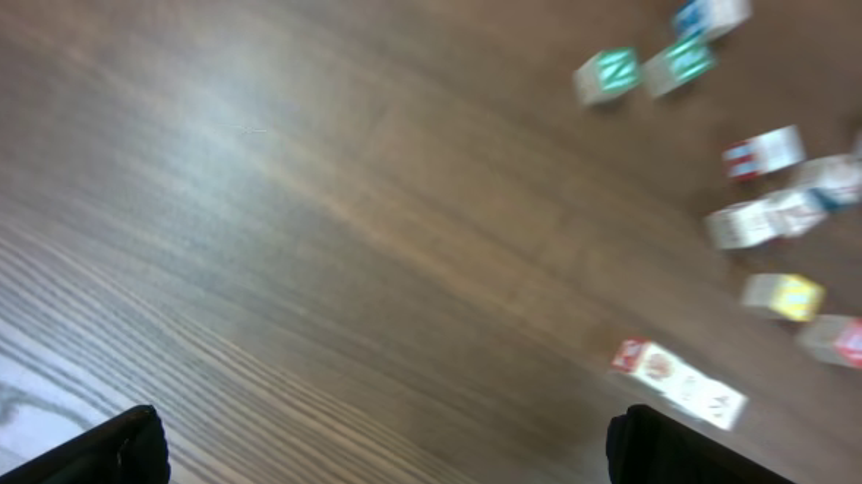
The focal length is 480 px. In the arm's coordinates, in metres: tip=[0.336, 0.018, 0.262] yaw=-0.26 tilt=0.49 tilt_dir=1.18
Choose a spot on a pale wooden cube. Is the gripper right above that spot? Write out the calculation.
Pale wooden cube: pixel (782, 297)
Where the gripper would land: (366, 318)
Offset right in the picture ~ 0.321 m
Offset up in the picture ~ 0.020 m
Picture right, in the arm's axes = (cos(yaw), sin(yaw)) = (cos(-0.26), sin(-0.26)) = (0.966, -0.257)
Picture up, in the arm's axes = (-sin(yaw), cos(yaw)) = (0.257, 0.966)
Move = offset right * picture right + offset up * picture up = 0.321 * (0.966, -0.257) + 0.020 * (0.257, 0.966) = (0.315, -0.063) m
Target = tip + move = (0.336, 0.018) + (0.315, -0.063) = (0.651, -0.045) m
Length of the move = sqrt(0.315**2 + (-0.063)**2) = 0.321 m
Lined up (within 0.02 m)? 0.321 >= 0.02, so no
